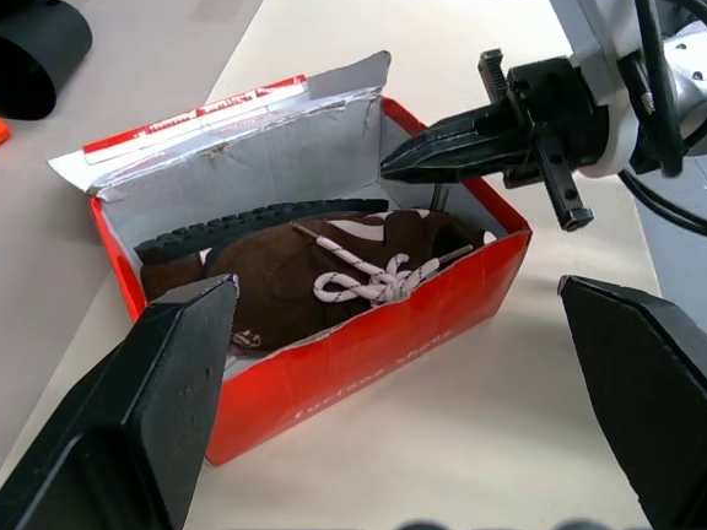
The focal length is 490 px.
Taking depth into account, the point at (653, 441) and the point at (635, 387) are 0.8 centimeters apart.
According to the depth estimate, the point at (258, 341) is 27.9 centimeters from the camera.
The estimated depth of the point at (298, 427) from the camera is 27.6 centimeters.
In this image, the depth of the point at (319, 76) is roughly 33.5 centimeters.
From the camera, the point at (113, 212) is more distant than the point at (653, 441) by 22.6 centimeters.
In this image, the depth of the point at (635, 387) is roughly 7.5 centimeters.
